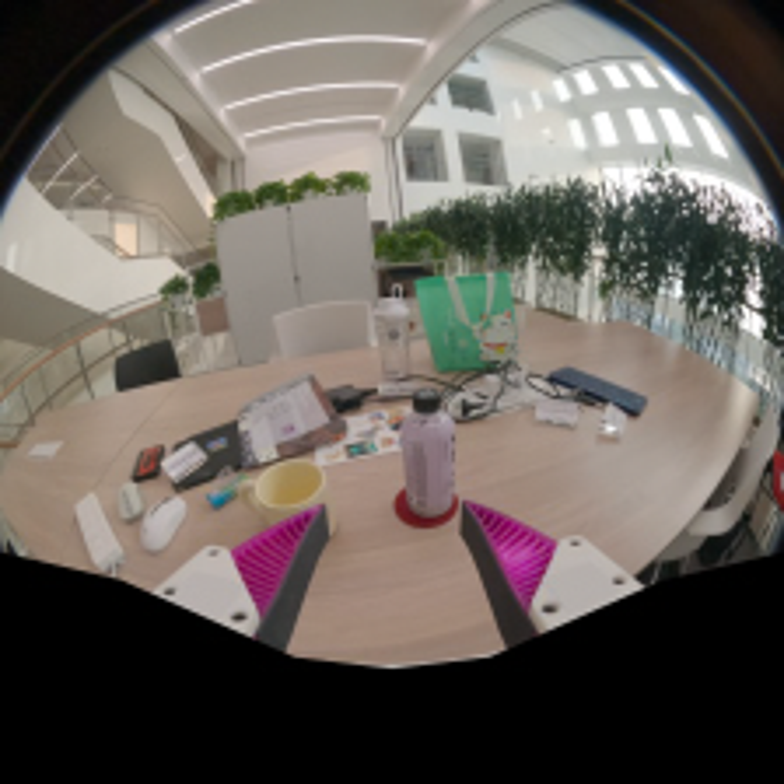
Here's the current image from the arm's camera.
Numbering the items starting from the image's left edge, which gets number 1, the small bottle at (428, 432) or the pale yellow cup? The pale yellow cup
If this photo were rotated a full 360 degrees, would the pale yellow cup end up to the left or right of the small bottle at (428, 432)? Left
